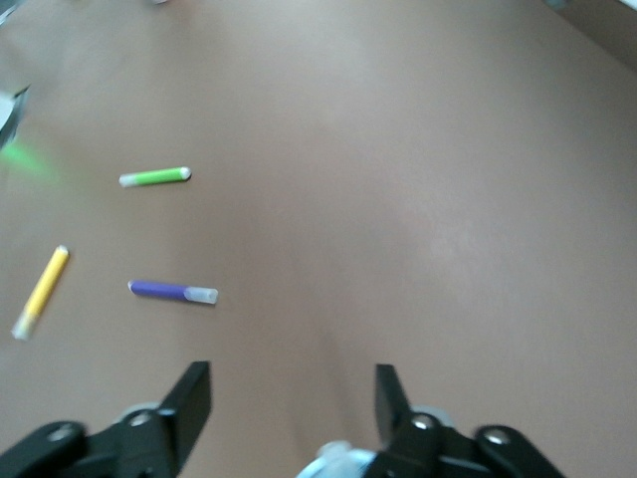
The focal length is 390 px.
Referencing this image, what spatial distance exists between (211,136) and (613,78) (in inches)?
17.83

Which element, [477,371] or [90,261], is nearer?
[477,371]

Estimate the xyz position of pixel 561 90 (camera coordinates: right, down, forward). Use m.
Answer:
(0.218, -0.136, 0.345)

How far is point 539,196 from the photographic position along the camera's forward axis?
31.4 centimetres

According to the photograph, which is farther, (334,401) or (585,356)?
(334,401)

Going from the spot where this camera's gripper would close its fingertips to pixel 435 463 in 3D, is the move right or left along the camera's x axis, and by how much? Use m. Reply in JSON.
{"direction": "right", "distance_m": 0.040}

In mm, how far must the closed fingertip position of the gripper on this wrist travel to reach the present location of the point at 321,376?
174

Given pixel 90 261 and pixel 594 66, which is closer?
pixel 594 66

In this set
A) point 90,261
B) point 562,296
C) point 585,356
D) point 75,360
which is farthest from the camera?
point 90,261

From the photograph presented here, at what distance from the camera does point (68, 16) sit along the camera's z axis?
40.03 inches

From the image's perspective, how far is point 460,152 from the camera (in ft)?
1.188

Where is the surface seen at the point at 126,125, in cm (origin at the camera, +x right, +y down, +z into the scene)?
(-32.8, -19.4, 64.6)

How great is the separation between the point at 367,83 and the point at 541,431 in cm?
38.0

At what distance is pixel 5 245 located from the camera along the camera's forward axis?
0.651 meters

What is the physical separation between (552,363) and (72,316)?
0.541 metres

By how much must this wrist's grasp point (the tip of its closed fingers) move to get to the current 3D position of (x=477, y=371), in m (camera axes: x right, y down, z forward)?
(0.125, 0.036, 0.117)

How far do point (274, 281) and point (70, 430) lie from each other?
28.4 cm

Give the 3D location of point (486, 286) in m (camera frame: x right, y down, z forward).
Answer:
(0.130, 0.036, 0.303)

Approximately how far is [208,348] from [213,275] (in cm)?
8.0

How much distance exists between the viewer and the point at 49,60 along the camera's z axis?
94.0 cm

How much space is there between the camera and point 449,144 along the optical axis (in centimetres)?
37.0

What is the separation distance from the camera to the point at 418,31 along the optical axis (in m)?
0.452

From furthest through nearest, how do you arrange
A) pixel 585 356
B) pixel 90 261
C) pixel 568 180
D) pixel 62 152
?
pixel 62 152, pixel 90 261, pixel 568 180, pixel 585 356

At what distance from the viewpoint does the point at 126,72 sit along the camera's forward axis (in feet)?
2.395

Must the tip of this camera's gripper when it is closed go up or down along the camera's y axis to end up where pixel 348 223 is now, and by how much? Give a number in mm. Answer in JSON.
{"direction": "up", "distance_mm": 76}

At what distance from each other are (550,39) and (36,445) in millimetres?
475

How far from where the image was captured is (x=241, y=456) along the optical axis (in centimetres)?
32.8
